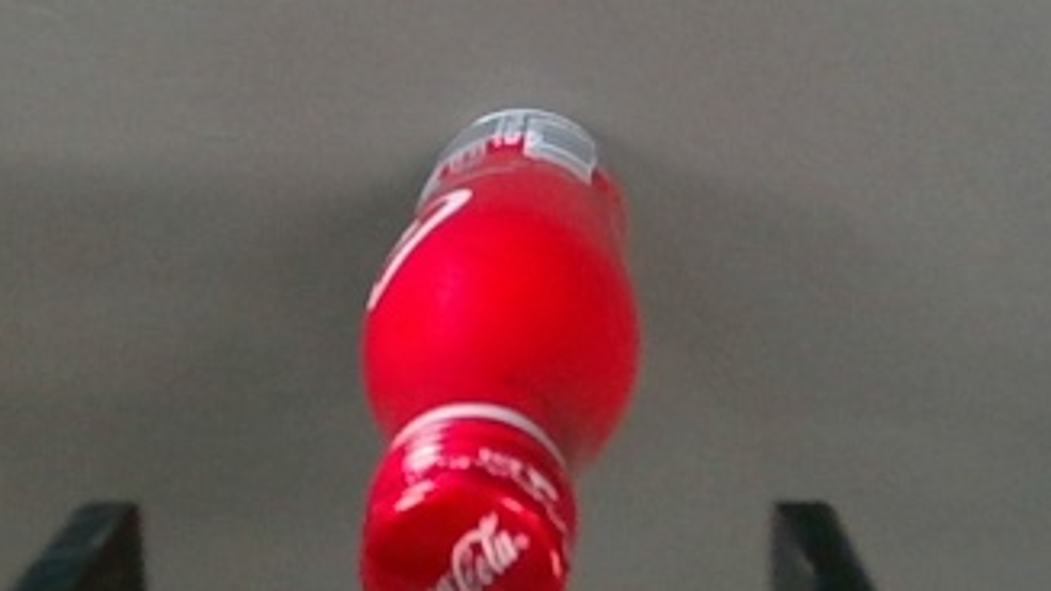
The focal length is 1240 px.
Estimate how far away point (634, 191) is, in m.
0.326
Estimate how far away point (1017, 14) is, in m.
0.315
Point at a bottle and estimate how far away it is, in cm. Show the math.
Pixel: (499, 329)
Edges: (363, 383), (630, 387)
Span in the image = √((630 − 363)² + (387 − 383)²) = 267 px
Real span ≈ 4.3 cm
Depth = focal length × real span ÷ span in the image = 1240 × 4.3 ÷ 267 = 20.0 cm
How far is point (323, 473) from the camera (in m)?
0.343
